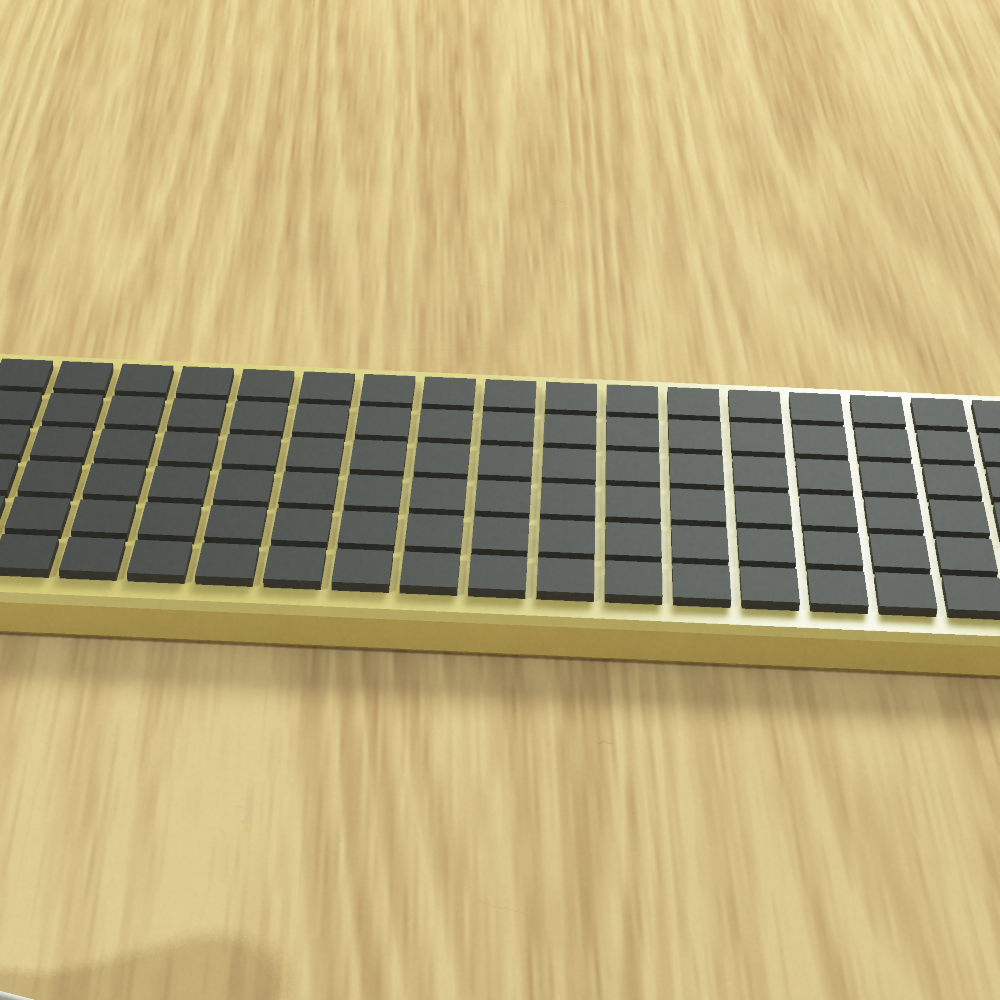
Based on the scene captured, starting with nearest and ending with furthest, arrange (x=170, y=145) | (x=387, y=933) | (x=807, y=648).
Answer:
1. (x=387, y=933)
2. (x=807, y=648)
3. (x=170, y=145)

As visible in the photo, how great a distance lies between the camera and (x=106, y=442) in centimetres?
76.9

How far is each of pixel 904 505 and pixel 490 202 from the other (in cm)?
24.9

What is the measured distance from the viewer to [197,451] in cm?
76.7

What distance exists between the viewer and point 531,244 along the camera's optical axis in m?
0.914

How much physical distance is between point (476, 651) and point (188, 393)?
0.464 ft

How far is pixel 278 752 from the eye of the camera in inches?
26.73

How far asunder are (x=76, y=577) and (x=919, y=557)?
9.36 inches

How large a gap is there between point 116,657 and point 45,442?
89 mm

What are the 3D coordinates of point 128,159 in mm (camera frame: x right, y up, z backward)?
(-139, 127, -961)

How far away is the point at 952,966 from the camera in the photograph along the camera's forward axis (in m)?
0.619

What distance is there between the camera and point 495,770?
2.215ft

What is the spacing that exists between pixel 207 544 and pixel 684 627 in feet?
0.449

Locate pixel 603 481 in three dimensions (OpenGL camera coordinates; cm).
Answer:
(3.1, 0.5, -76.4)

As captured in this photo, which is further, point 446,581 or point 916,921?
point 446,581

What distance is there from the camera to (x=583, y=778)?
26.51 inches

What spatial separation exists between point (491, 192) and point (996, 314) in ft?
0.629

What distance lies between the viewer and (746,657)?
711 millimetres

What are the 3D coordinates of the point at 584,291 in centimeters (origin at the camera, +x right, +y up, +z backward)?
(2.9, 7.2, -88.7)

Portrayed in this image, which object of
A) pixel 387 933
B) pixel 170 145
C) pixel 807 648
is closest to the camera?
pixel 387 933

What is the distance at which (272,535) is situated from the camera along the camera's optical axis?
732 millimetres

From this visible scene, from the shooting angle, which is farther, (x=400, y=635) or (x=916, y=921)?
(x=400, y=635)
